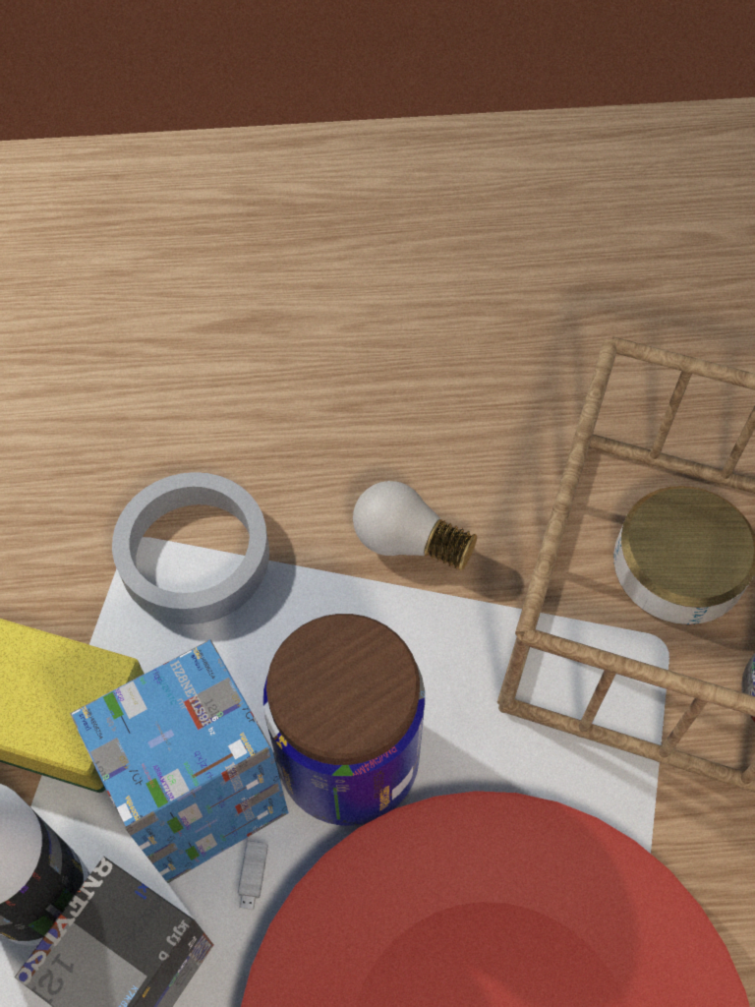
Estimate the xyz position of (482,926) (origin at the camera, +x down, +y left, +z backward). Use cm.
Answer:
(23.2, -5.7, -63.4)

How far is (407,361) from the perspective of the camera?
0.828 m

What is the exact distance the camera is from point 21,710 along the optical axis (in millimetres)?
659

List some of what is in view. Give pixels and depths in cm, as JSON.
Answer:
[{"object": "jar", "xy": [345, 718], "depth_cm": 56.7}]

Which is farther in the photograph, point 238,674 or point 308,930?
point 238,674

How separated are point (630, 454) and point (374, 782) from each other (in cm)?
30.8

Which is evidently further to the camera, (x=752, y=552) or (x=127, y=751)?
(x=752, y=552)

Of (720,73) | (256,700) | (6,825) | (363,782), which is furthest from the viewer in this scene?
(720,73)

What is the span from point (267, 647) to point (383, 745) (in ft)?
0.576

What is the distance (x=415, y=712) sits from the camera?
0.577m

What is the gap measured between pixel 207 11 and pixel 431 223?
5.146 feet

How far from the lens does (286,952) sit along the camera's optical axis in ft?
2.010

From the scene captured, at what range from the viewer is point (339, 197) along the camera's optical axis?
2.972 feet

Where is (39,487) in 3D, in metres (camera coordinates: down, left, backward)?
(-0.011, 0.227, -0.777)

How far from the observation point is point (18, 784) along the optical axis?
2.222 ft

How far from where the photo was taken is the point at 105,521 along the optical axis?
30.06 inches

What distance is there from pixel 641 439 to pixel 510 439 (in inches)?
3.54

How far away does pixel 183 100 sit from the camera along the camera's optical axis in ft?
6.913
